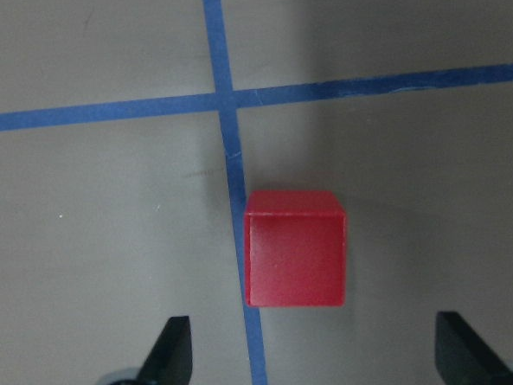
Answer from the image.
In the pointing direction, the distance still to close between the jaws and the red block at (294, 248) is 2.0 centimeters.
The lateral and vertical move bringing the gripper in line with the red block at (294, 248) is 0.6 centimeters to the left and 2.5 centimeters up.
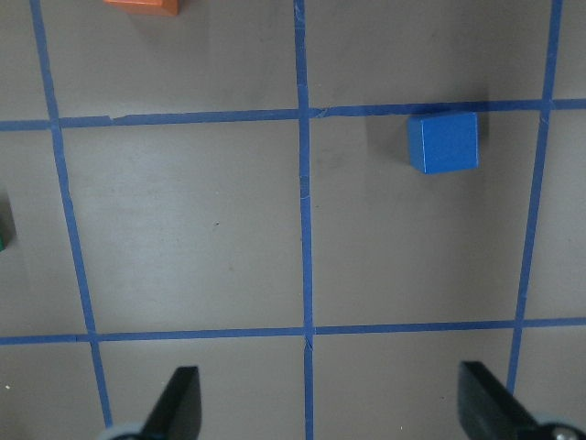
In the pointing direction, the distance still to close between the jaws and the blue block at (444, 141) is 22.4 centimeters.
The lateral and vertical move bringing the gripper in line with the blue block at (444, 141) is 11.9 centimeters to the right and 10.7 centimeters up.
